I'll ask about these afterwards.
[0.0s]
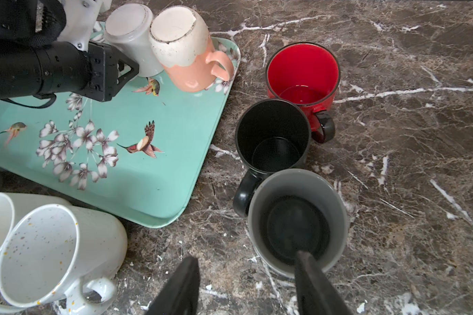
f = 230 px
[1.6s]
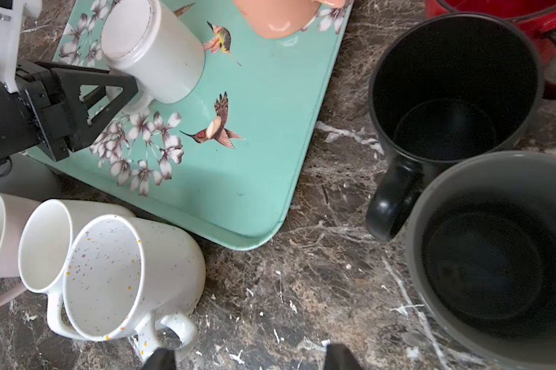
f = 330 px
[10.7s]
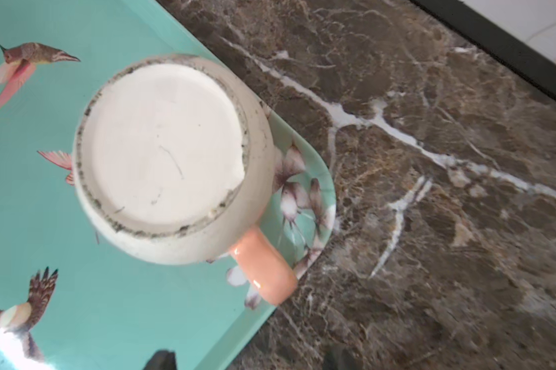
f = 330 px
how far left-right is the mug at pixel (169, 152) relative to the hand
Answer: left: 0.030 meters
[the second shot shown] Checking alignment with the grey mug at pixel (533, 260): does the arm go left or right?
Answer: right
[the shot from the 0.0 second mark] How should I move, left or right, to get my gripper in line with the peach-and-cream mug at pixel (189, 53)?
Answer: left
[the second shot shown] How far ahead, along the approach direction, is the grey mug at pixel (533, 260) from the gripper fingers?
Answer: approx. 0.102 meters
